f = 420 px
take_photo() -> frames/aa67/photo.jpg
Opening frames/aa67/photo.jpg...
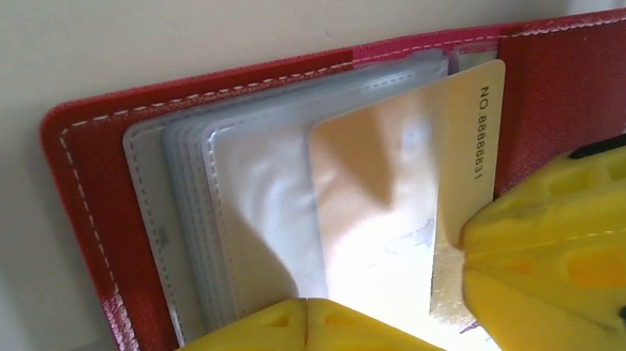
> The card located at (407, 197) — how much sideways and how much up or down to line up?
1 inch to the right, 1 inch up
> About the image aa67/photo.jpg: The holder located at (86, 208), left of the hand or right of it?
left
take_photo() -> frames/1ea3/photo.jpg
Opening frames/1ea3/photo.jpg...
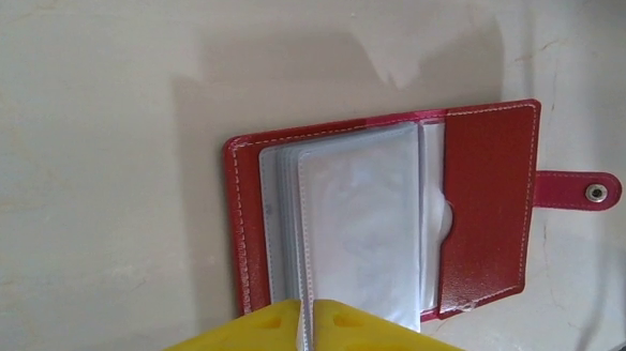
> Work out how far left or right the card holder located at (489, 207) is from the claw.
3 inches to the right
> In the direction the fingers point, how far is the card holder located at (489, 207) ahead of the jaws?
4 inches
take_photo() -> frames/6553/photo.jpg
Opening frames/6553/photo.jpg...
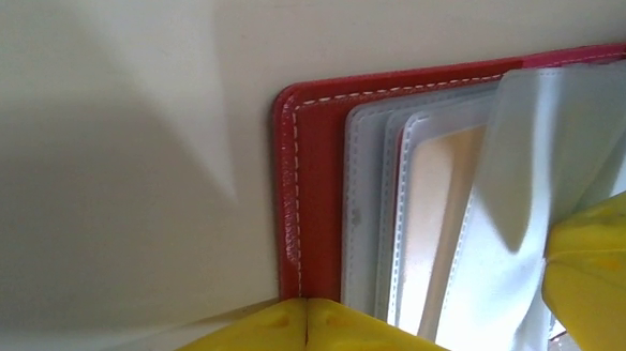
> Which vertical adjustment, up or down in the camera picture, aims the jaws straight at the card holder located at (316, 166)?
up
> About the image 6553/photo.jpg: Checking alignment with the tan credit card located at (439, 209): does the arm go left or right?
right
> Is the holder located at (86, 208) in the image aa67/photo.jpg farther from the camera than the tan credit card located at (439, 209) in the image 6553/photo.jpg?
nope
